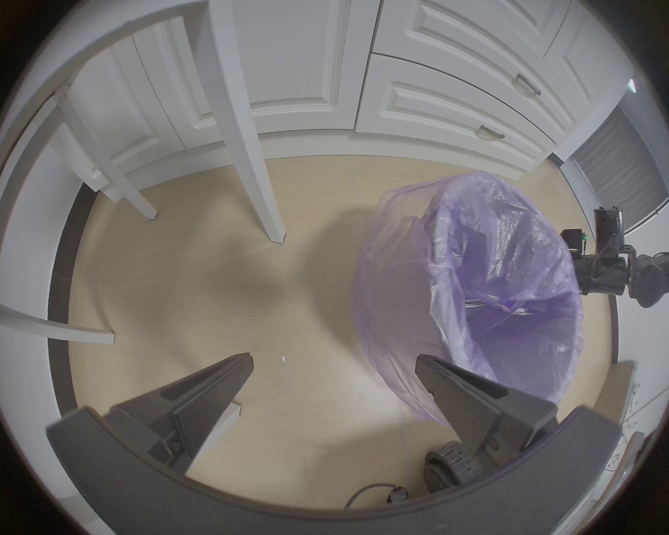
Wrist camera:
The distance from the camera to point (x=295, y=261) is 339 mm.
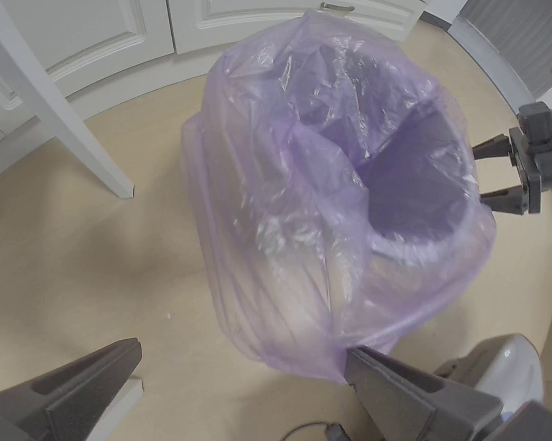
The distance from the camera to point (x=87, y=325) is 243 mm.
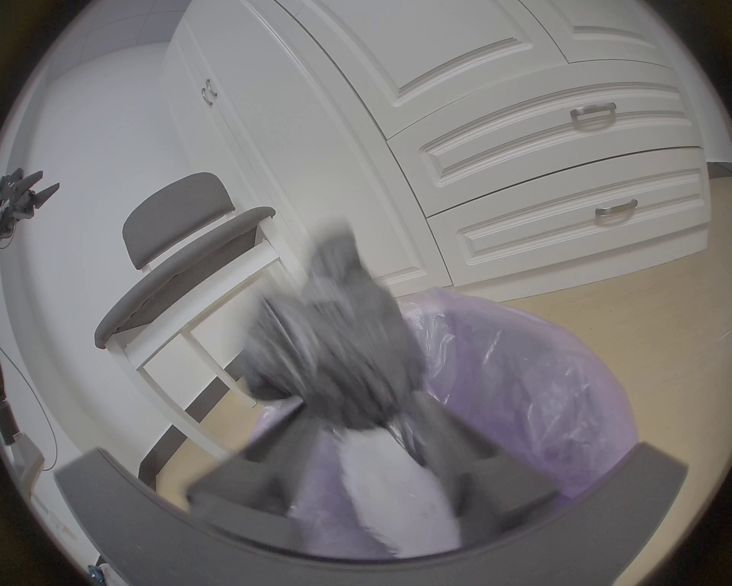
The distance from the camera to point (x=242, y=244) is 304 mm.
